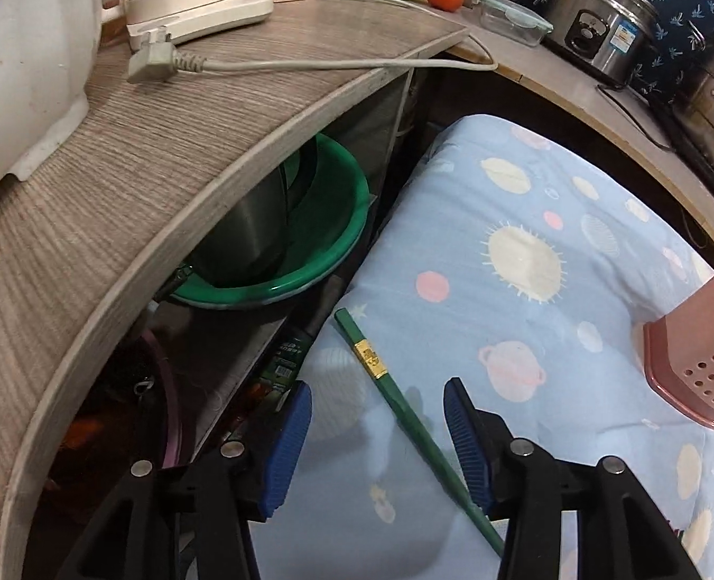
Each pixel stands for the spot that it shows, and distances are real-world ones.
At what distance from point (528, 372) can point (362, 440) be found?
3.89 inches

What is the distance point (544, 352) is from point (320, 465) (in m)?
0.139

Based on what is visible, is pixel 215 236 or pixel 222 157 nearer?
pixel 222 157

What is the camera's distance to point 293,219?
0.491 m

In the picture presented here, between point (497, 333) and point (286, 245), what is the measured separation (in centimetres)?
36.7

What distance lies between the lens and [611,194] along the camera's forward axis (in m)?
0.267

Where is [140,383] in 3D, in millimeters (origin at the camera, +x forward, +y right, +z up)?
(318, -264, -110)

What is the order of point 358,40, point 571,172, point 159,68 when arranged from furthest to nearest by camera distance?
point 571,172
point 358,40
point 159,68

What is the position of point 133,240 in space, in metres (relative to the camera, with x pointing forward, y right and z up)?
(0.097, -0.081, 0.019)

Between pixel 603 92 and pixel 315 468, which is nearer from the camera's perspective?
pixel 315 468

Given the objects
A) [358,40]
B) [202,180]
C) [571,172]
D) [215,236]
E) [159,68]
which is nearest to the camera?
[202,180]

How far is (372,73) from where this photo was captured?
17.3 centimetres

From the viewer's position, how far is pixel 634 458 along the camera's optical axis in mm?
133

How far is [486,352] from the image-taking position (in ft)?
0.535

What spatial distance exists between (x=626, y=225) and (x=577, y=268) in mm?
127

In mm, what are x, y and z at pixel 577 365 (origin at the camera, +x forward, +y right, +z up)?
(164, 136, -46)

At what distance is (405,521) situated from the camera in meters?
0.118

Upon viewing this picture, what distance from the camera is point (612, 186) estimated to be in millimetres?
278

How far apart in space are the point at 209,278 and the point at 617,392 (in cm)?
41.0

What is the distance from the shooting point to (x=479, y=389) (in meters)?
0.153

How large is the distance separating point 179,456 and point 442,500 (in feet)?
0.927

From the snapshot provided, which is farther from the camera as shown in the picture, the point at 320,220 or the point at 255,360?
the point at 320,220

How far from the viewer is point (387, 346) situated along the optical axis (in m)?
0.160
